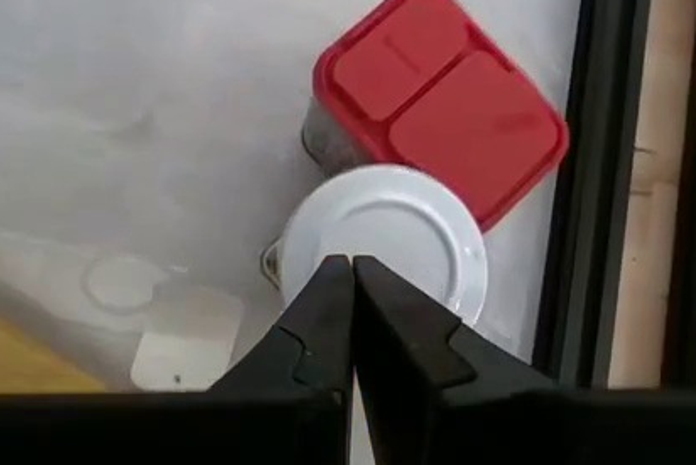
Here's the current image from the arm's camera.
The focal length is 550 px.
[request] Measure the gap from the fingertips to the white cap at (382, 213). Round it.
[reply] Around 2 centimetres, I'd say.
